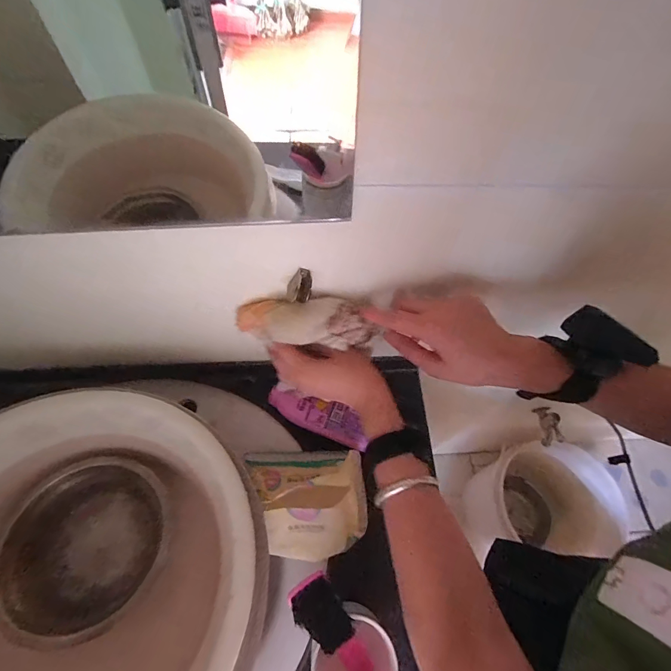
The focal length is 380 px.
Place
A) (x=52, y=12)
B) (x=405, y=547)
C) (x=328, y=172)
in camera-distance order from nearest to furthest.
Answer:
(x=405, y=547)
(x=328, y=172)
(x=52, y=12)

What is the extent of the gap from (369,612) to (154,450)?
1.021ft

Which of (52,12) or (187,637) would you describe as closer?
(187,637)

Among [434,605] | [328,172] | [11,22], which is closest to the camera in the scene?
[434,605]

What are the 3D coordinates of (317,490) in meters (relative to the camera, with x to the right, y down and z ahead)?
(-0.020, 0.173, 0.422)

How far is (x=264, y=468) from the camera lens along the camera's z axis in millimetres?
473

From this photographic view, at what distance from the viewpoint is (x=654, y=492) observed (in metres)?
1.05

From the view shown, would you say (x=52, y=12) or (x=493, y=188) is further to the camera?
(x=52, y=12)

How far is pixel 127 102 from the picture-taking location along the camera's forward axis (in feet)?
1.92

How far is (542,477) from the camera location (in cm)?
114.2

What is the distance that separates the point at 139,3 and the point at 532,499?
5.823 ft

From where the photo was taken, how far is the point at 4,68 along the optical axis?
712 mm

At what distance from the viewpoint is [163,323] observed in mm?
520

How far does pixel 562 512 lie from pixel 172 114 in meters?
1.41

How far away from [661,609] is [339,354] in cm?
27.7

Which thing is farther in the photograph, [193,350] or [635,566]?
[193,350]

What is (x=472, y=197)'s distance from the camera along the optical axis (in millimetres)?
288

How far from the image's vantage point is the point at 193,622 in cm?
35.1

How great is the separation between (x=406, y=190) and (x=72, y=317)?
1.529 feet

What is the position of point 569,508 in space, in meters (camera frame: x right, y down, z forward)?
(0.705, 0.520, 1.137)

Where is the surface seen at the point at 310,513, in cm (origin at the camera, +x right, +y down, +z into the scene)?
(-2.7, 19.7, 41.9)

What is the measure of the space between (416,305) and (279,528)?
290 millimetres

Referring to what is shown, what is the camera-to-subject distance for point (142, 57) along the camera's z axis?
1.10m
